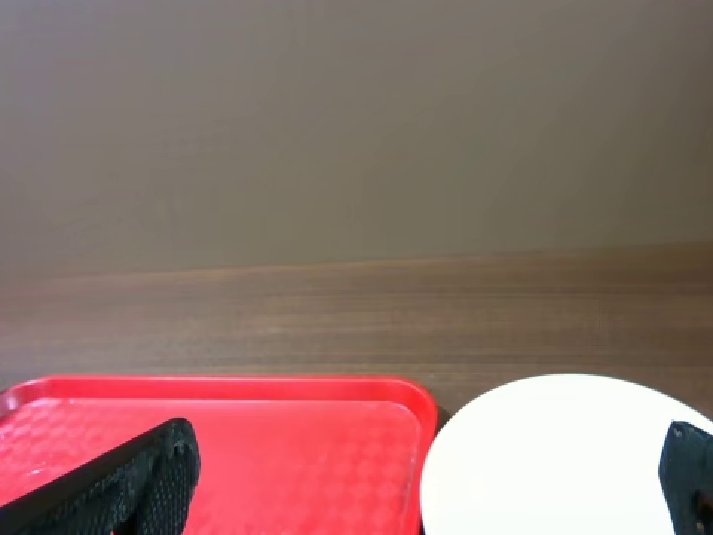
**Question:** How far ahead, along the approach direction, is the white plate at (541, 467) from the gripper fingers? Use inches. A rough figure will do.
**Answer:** 6 inches more.

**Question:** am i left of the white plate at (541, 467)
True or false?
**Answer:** true

